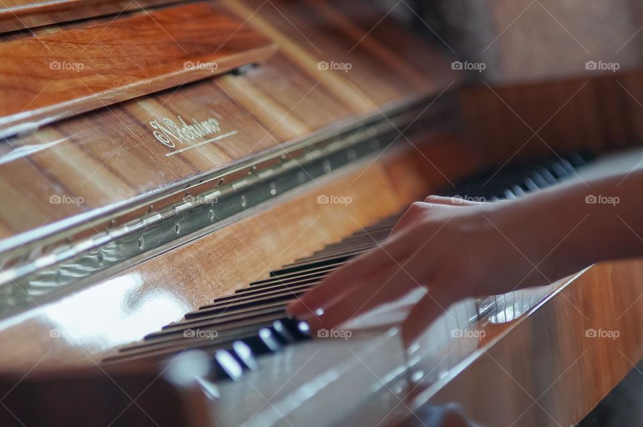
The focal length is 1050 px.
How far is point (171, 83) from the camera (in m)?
1.42
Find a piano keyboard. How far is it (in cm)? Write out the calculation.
Location: (270, 296)
Edges: (110, 363), (589, 155)
Size in the image = √((589 - 110)² + (363 - 155)²) = 522 px
Real size ≈ 60.0 cm
Depth = focal length × real size / size in the image = 1050 × 60.0 / 522 = 120.7 cm
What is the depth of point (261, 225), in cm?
143.4
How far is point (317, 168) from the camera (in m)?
1.58
